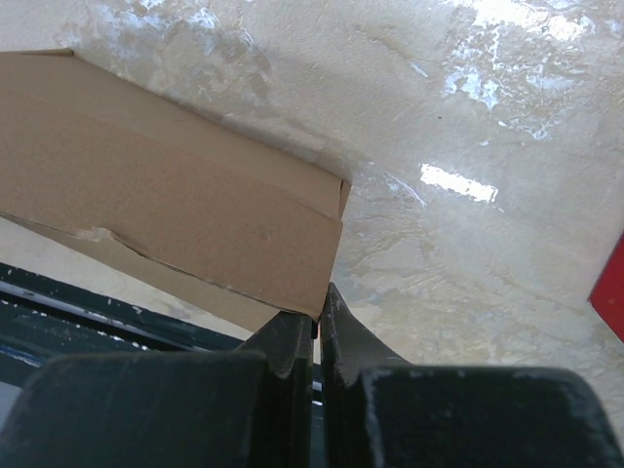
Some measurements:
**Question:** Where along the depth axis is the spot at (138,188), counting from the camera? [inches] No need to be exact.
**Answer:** 5 in.

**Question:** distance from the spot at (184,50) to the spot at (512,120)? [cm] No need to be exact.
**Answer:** 18 cm.

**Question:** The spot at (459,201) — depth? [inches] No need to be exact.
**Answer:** 9 in.

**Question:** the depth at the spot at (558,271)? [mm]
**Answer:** 239 mm.

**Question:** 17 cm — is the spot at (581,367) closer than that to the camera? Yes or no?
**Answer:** No.

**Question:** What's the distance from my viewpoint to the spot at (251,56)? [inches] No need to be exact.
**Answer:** 8 in.

